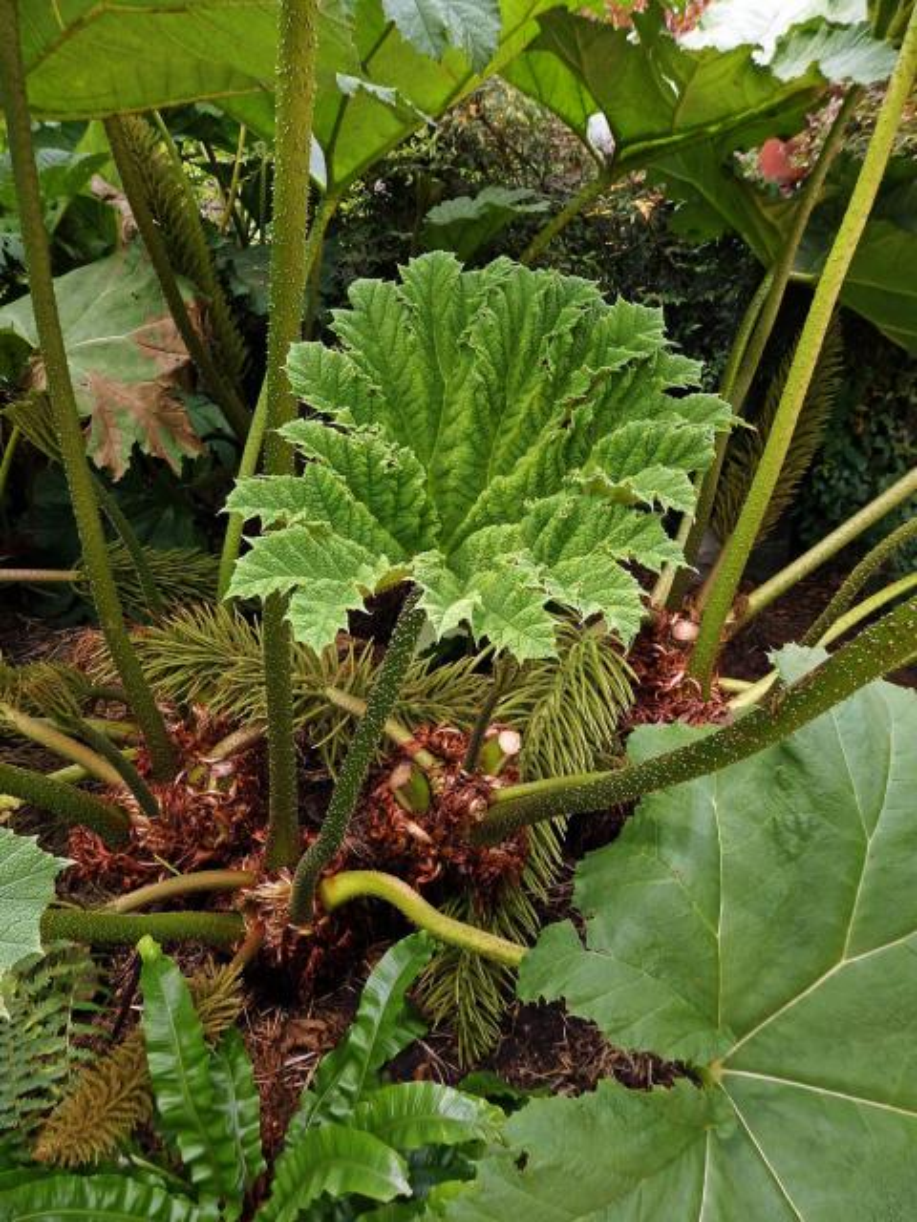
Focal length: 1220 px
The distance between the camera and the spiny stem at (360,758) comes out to 1.24m.
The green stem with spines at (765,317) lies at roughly 1.85m from the camera.
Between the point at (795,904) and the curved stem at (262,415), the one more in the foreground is the point at (795,904).
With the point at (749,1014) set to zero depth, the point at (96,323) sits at 0.69m.
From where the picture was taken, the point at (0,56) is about 1.24m away.
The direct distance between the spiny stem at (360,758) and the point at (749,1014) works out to 0.46m.
